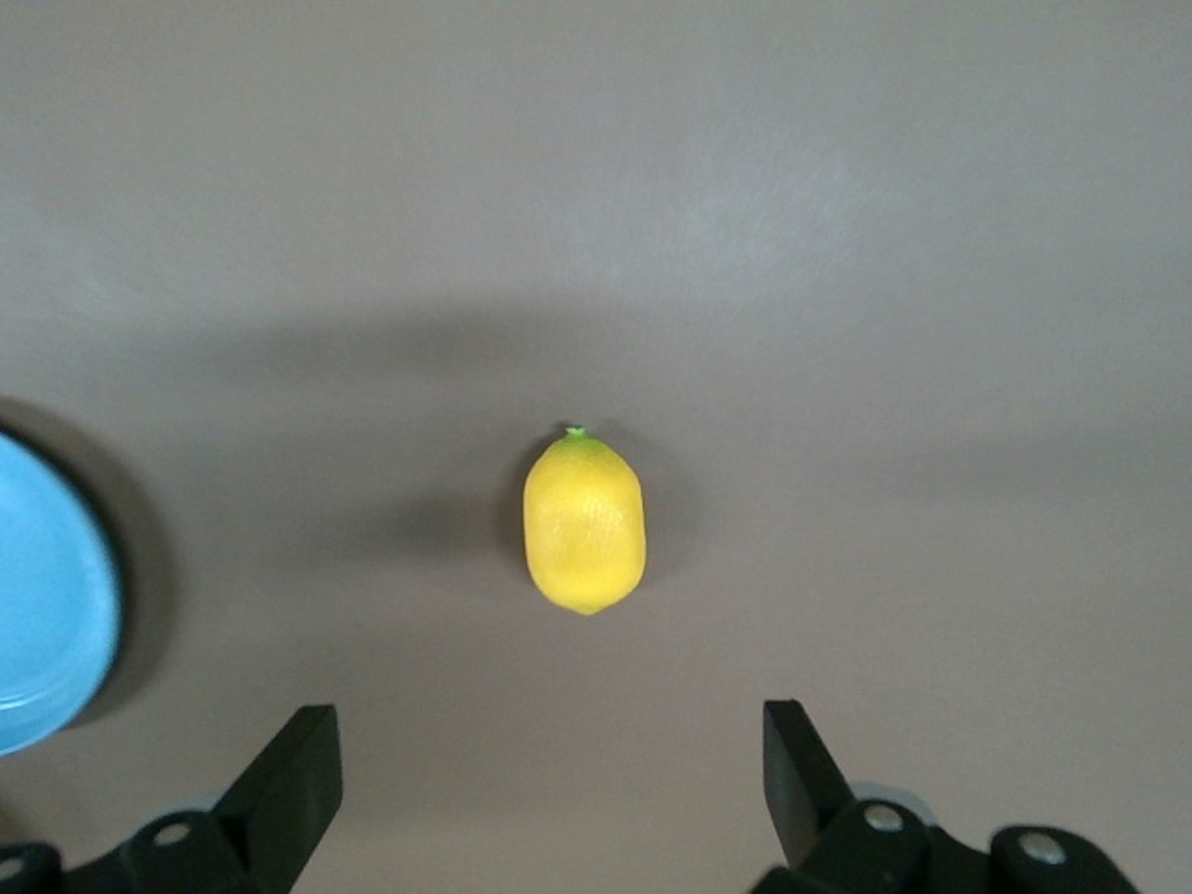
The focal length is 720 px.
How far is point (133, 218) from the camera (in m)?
0.360
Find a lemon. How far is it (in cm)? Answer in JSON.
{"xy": [585, 513], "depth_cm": 33.1}
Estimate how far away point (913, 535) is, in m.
0.396
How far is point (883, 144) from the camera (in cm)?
35.1
